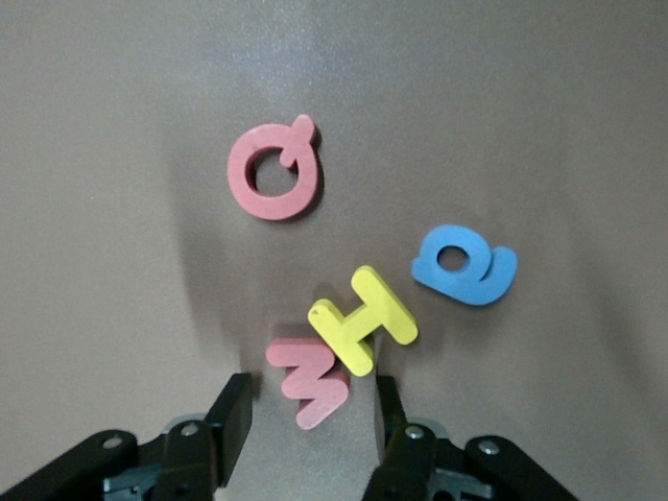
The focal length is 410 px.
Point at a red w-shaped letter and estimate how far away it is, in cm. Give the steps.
Location: (307, 357)
Edges: (293, 339), (329, 414)
Size in the image = sqrt((329 - 293)^2 + (414 - 339)^2) = 83 px
Real size ≈ 3.2 cm
Distance from the camera = focal length * real size / size in the image = 410 * 3.2 / 83 = 15.8 cm
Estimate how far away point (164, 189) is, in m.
0.153
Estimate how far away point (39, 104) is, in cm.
15.2
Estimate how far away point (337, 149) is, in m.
0.144
